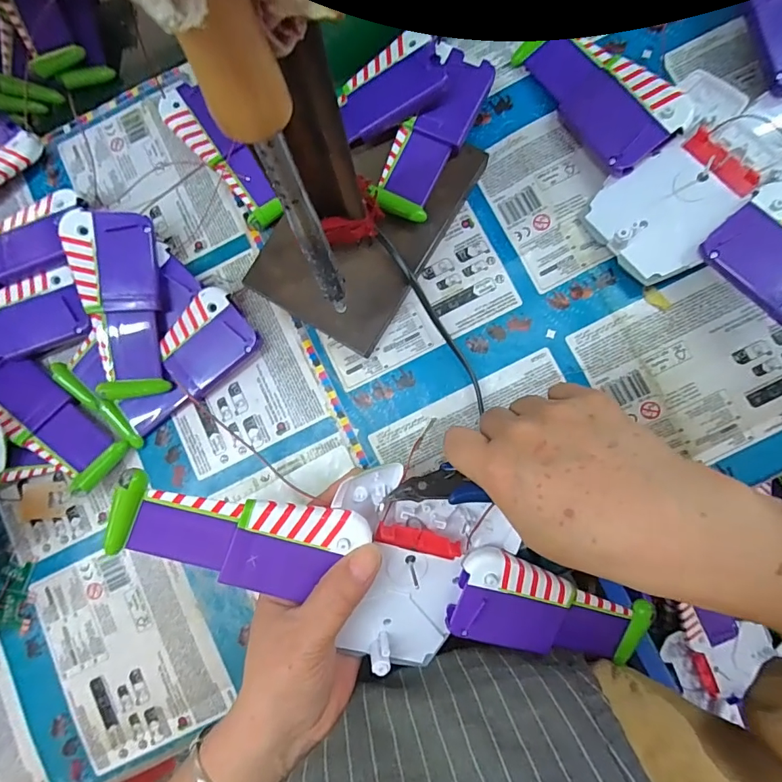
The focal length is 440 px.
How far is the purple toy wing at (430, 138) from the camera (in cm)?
28.6
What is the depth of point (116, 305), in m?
0.287
